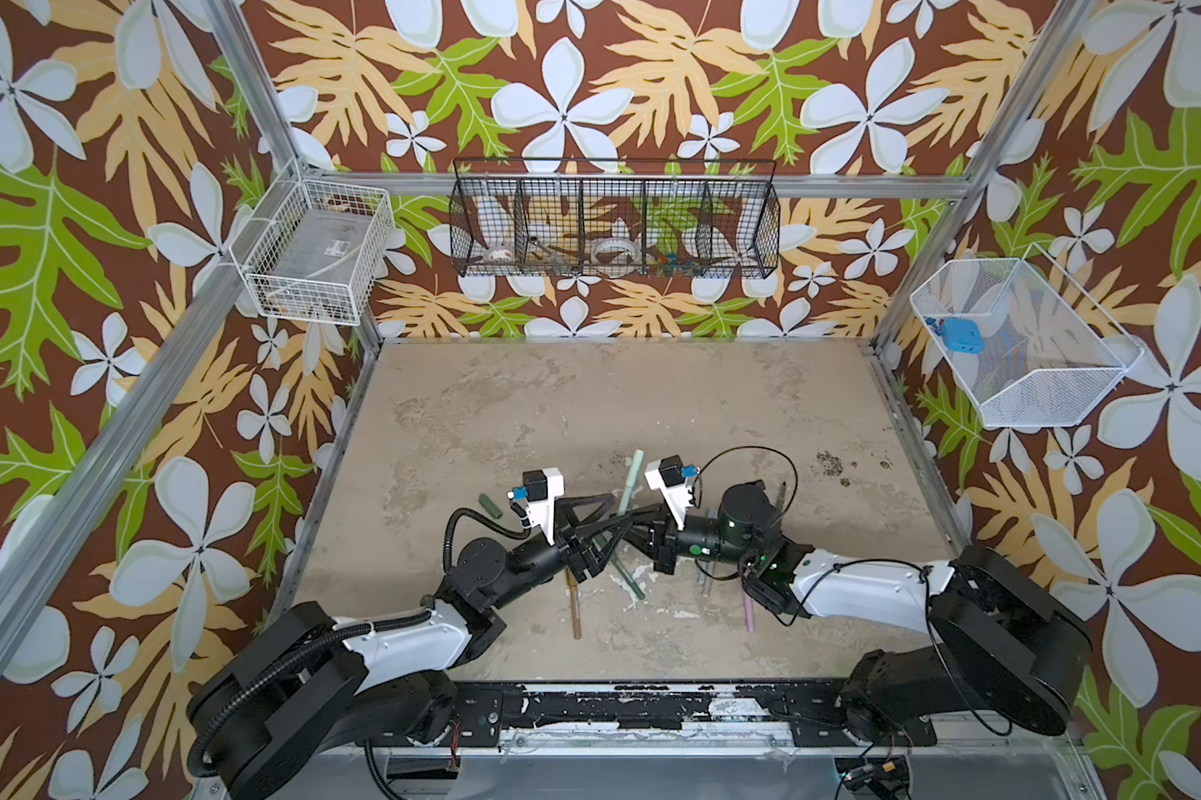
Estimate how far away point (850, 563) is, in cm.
58.2
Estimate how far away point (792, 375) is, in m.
1.167
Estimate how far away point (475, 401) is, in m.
1.121
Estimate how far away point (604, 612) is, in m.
0.853
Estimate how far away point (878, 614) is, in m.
0.548
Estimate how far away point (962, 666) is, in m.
0.465
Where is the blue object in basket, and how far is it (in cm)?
(960, 336), 86.7 cm
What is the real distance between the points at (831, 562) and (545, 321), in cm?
81.0
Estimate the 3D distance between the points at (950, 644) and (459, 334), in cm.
108.3
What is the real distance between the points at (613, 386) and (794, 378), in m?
0.399
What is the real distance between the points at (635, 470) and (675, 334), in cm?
62.2
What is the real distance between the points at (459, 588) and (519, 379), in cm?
62.0
